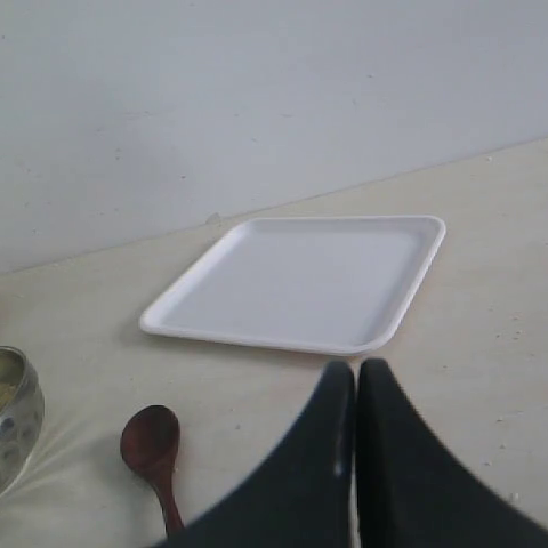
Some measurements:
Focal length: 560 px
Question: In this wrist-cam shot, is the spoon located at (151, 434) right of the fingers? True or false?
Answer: false

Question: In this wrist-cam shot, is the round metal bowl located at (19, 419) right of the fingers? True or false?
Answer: false

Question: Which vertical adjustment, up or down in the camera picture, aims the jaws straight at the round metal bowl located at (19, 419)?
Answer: down

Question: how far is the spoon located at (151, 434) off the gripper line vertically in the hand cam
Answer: down by 18.5 cm

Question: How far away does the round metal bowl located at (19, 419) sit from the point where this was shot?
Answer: 39.5 cm

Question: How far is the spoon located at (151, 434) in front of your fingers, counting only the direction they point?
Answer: 22.4 cm

